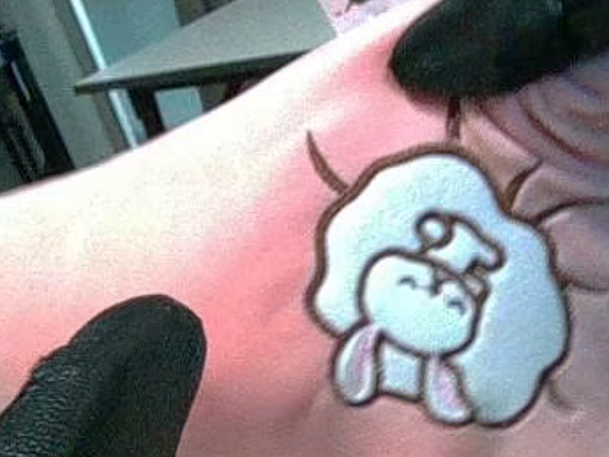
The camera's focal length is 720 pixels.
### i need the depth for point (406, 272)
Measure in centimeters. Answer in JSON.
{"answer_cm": 19.6}

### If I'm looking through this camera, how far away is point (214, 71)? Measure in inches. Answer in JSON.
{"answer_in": 38.1}

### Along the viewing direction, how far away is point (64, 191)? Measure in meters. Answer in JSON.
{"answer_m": 0.235}

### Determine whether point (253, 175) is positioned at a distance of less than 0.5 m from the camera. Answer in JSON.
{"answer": true}

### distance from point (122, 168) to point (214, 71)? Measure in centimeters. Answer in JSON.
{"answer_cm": 76.1}

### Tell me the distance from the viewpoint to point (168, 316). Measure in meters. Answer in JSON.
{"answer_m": 0.093}

